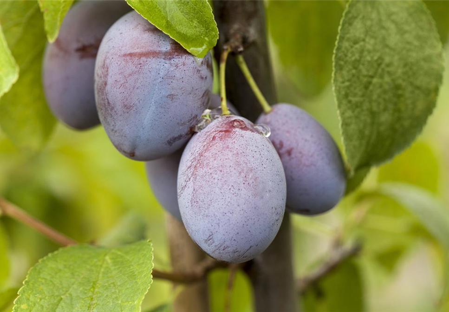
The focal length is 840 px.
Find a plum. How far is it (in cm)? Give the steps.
Pixel: (148, 89)
Edges: (131, 12), (163, 154)
Span in the image = √((163 - 131)² + (154 - 12)²) = 146 px
Physical span ≈ 4.7 cm
Distance from the camera = focal length · physical span / span in the image = 840 · 4.7 / 146 = 27.0 cm
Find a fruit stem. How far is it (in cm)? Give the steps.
Pixel: (223, 80)
Edges: (223, 114), (224, 47)
Span in the image = √((224 - 223)² + (114 - 47)²) = 67 px
Physical span ≈ 2.2 cm
Distance from the camera = focal length · physical span / span in the image = 840 · 2.2 / 67 = 27.6 cm
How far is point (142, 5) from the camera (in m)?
0.260
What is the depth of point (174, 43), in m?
0.270
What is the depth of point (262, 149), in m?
0.263
